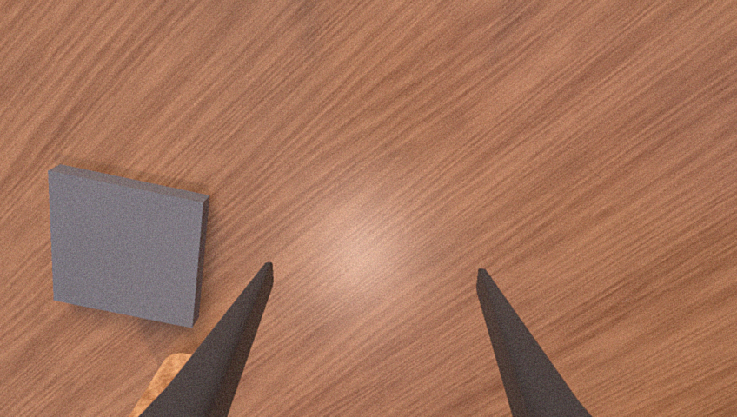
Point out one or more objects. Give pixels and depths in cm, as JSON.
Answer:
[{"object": "tile", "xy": [127, 245], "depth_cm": 25.7}]

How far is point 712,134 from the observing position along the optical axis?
231 mm

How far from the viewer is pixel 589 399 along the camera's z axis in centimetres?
29.3

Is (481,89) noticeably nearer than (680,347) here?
Yes

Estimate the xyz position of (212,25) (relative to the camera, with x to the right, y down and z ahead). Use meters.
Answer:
(-0.069, -0.081, 0.223)

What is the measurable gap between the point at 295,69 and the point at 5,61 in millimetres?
135

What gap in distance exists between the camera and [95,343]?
0.965 ft

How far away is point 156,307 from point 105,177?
7.3 cm

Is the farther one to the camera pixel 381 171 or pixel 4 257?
pixel 4 257

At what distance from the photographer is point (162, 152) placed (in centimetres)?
24.7

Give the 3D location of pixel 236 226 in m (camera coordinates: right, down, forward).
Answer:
(-0.068, 0.009, 0.261)

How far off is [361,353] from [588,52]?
193 millimetres

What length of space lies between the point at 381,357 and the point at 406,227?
8.3cm

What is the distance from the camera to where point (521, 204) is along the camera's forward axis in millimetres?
249

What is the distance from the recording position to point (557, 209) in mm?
249

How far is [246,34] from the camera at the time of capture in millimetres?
224

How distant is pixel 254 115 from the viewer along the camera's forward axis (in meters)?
0.238
